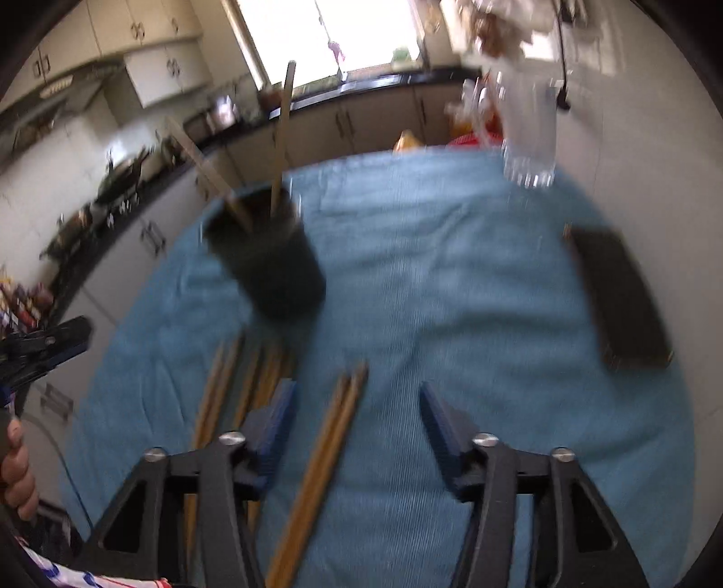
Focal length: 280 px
1. What's the distance to the cloth at pixel <384, 475> from the camera position? Use meters. No need to be exact.
0.15 meters
2. In this image, which is closer: the point at <382, 282> or the point at <483, 420>?
the point at <483, 420>
3. Which sits in front relative to the camera, the point at <398, 283> or the point at <227, 167>?
the point at <398, 283>
